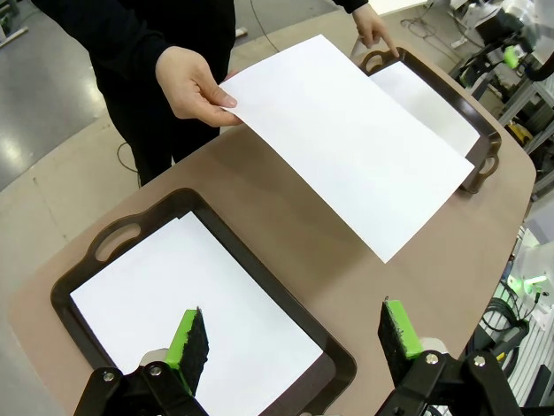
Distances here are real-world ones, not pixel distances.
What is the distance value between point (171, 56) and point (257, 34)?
2.017 meters

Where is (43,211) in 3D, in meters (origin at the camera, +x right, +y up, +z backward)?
(-1.183, 0.001, -1.319)

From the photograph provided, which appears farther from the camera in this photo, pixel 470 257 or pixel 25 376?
pixel 25 376

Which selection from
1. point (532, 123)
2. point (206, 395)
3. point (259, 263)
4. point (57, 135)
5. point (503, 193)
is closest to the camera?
point (206, 395)

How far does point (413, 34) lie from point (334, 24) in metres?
0.849

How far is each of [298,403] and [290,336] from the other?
102 mm

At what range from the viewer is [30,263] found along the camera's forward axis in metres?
1.205

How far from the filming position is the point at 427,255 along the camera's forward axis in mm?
543

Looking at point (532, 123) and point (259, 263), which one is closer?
point (259, 263)

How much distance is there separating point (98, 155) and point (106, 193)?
0.241 meters

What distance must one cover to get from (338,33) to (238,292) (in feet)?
8.106

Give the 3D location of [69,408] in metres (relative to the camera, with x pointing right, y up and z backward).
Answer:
(-0.311, -0.291, -0.332)

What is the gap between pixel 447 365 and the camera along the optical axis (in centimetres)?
8.9

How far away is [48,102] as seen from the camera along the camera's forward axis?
1.584 metres

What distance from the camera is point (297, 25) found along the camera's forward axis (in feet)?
7.319

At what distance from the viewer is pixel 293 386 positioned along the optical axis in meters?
0.410

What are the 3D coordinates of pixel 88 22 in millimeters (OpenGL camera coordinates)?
(-258, 258, -331)

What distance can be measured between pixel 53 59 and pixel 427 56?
3.053 metres

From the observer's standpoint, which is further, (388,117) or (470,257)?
(470,257)

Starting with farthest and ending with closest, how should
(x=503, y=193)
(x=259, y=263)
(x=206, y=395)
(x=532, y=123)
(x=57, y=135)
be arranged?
1. (x=532, y=123)
2. (x=57, y=135)
3. (x=503, y=193)
4. (x=259, y=263)
5. (x=206, y=395)

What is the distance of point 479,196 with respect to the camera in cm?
63.2

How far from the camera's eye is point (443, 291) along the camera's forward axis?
1.697 ft

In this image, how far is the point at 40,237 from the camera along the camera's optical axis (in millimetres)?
1263
